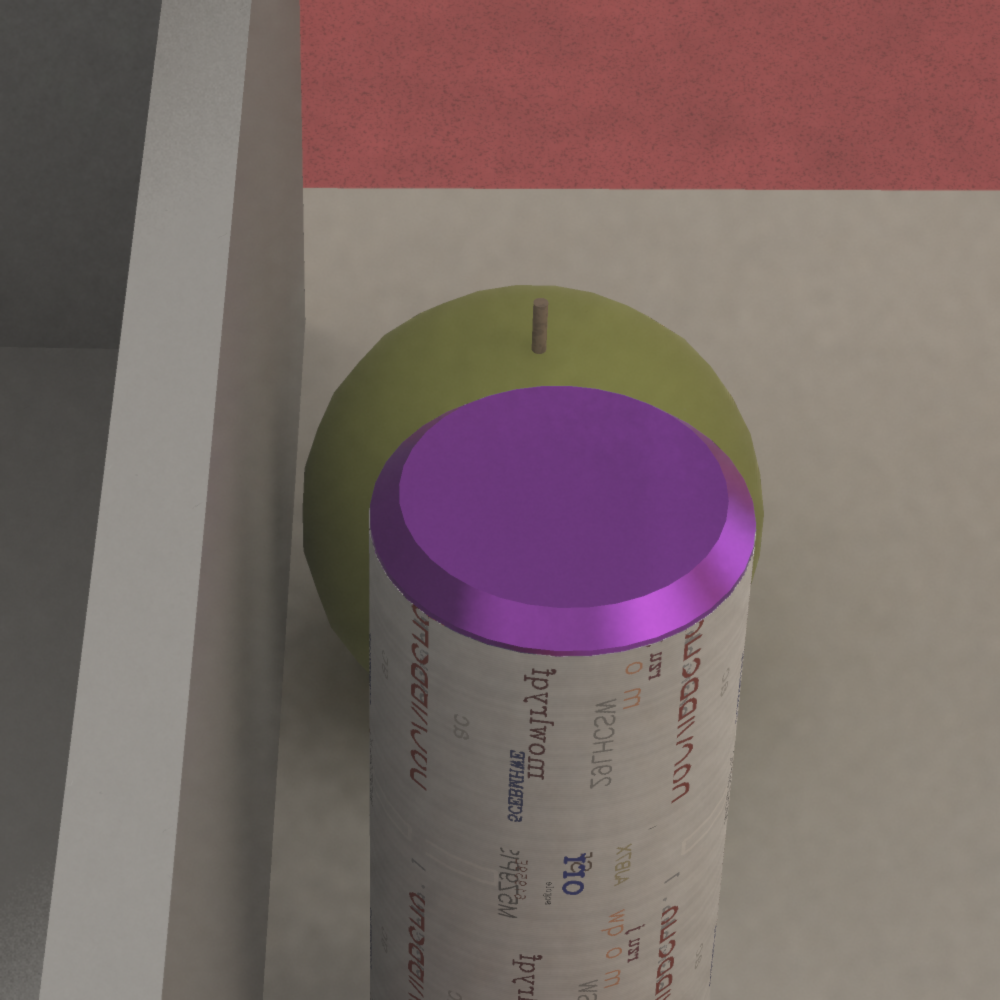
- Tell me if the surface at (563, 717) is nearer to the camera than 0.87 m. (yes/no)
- Yes.
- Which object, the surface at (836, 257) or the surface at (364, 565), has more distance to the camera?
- The surface at (836, 257).
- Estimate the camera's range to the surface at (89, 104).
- Approx. 0.660 m.
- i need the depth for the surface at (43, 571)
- Approx. 0.653 m.
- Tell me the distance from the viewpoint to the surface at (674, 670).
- Approx. 0.469 m.
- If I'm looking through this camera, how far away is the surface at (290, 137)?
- Approx. 0.631 m.
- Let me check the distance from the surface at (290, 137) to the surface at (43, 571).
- Approx. 0.094 m.
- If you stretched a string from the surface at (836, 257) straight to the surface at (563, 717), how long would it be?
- Approx. 0.282 m.
